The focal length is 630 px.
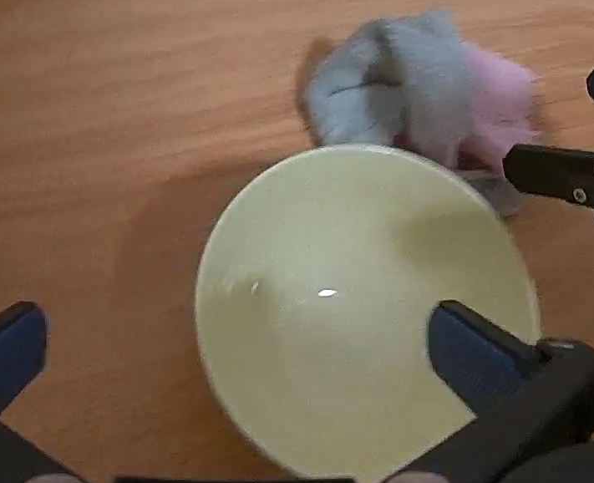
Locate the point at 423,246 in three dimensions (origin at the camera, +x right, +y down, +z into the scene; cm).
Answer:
(4.7, 0.2, 22.9)

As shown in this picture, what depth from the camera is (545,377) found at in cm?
9.1

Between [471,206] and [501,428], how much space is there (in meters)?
0.152

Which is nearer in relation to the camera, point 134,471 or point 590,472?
point 590,472

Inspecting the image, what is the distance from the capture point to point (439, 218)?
0.225 m

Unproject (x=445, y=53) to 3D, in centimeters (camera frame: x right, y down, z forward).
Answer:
(6.8, -8.2, 26.6)

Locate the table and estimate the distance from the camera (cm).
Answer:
[72,52], 28.3 cm

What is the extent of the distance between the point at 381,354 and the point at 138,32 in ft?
0.644

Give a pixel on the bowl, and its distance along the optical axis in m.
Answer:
(347, 286), 0.232 m

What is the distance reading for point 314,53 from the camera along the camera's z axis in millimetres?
318

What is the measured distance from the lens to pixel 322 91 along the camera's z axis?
29.2 cm

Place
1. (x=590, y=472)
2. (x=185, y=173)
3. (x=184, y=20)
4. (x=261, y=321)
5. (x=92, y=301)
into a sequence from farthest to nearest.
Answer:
(x=184, y=20), (x=185, y=173), (x=92, y=301), (x=261, y=321), (x=590, y=472)

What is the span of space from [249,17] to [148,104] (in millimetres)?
80

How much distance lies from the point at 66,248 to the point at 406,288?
136 mm

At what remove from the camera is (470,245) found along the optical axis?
224 mm

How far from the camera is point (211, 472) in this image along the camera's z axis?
0.225m

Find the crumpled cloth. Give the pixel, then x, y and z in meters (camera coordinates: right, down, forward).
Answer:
[414,89], at (0.052, -0.065, 0.267)

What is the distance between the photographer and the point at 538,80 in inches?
13.89

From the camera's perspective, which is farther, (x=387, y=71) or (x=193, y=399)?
(x=387, y=71)

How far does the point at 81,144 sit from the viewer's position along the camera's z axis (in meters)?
0.264
